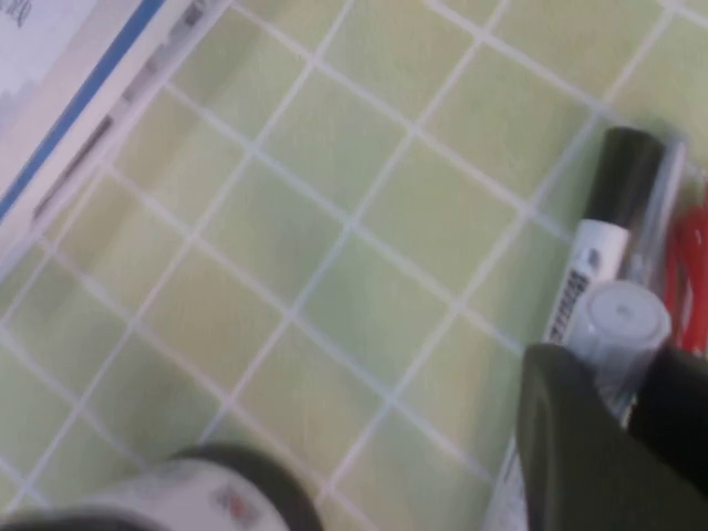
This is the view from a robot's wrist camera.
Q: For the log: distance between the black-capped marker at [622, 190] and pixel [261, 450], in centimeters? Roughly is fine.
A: Close to 15cm.
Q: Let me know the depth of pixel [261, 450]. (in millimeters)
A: Close to 247mm.
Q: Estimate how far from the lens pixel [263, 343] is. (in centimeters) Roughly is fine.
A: Around 25cm.
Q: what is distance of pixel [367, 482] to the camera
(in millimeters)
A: Roughly 237mm.
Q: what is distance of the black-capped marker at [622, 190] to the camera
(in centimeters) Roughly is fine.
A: Around 21cm.
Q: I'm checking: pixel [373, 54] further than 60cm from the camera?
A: no
